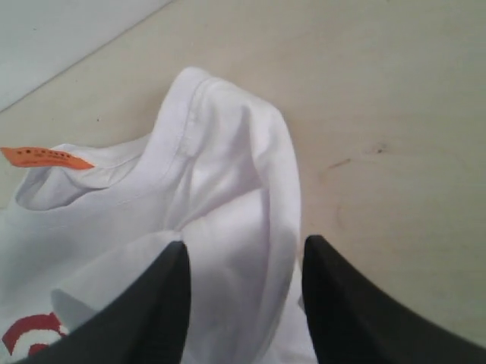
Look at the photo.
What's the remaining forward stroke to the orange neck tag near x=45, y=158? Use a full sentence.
The approach depth from the fingertips to the orange neck tag near x=45, y=158 is about 10.2 centimetres.
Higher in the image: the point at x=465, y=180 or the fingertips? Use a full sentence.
In the image, the point at x=465, y=180 appears higher than the fingertips.
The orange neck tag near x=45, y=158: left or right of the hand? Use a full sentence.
From the hand's current position, the orange neck tag near x=45, y=158 is to the left.
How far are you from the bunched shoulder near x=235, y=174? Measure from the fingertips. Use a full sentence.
The gap from the gripper tips to the bunched shoulder near x=235, y=174 is around 5.5 centimetres.
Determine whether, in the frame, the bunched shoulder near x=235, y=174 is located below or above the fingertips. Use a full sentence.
The bunched shoulder near x=235, y=174 appears above the fingertips in the frame.
